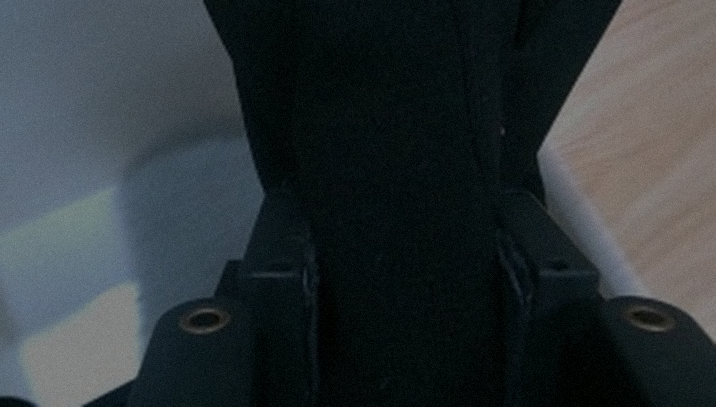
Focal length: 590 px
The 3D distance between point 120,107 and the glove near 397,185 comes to 21 centimeters.
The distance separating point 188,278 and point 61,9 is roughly 14 centimeters.
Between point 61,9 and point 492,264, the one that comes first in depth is point 492,264.
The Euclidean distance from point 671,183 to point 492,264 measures 28 centimeters.
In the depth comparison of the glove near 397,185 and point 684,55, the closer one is the glove near 397,185.
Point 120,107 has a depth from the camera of 26 centimeters.
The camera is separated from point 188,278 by 30 centimeters.
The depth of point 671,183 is 33 centimeters.
